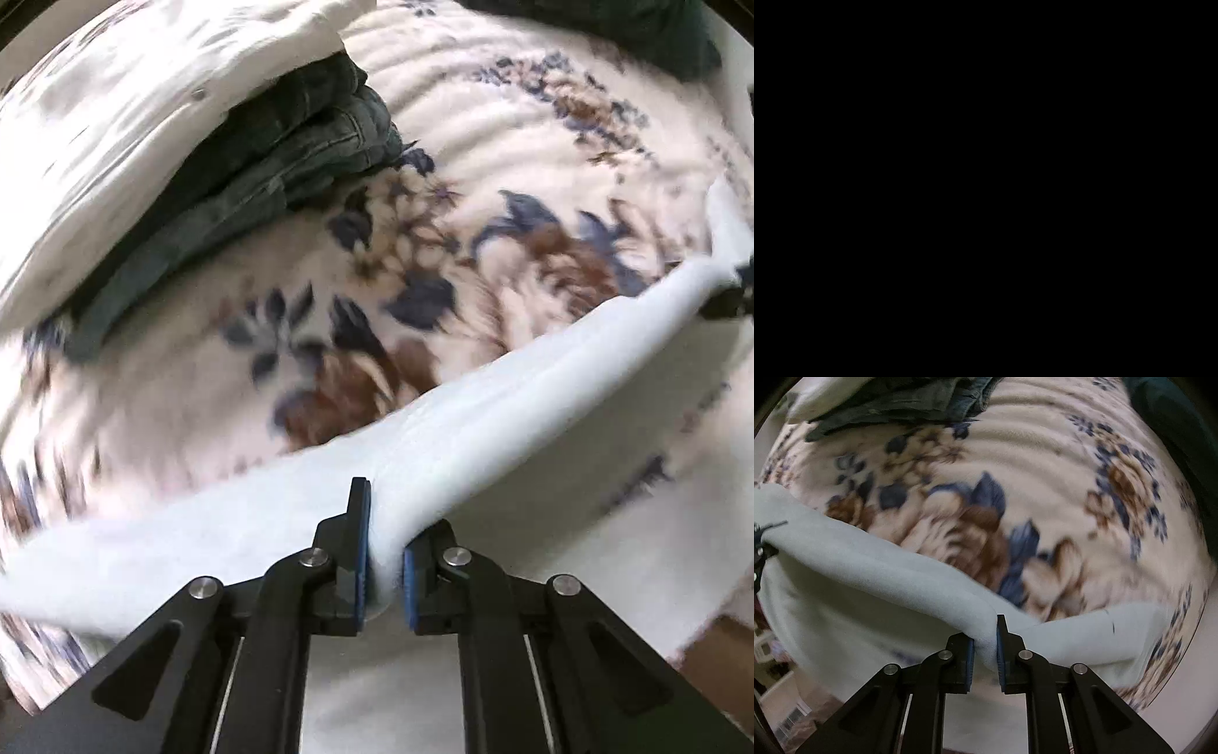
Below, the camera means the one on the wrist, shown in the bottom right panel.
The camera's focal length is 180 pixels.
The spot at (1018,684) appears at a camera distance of 62 mm.
